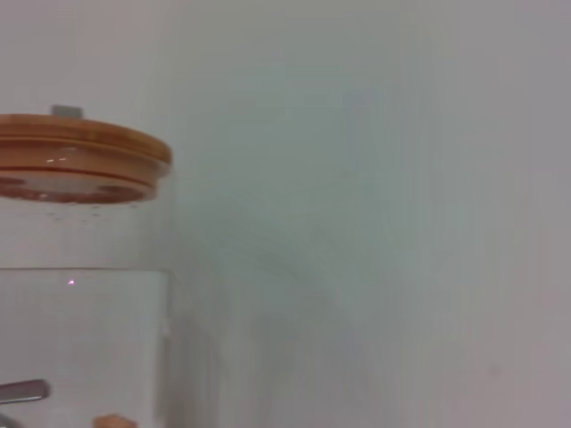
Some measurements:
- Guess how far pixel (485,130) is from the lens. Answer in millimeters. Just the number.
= 390
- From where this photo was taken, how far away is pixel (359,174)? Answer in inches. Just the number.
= 17.0
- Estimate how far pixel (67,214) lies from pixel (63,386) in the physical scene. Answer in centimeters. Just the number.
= 10.4
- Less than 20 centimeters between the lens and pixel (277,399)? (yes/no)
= No.
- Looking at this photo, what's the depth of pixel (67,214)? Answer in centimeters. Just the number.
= 34.2
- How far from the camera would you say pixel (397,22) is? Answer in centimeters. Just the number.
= 43.3
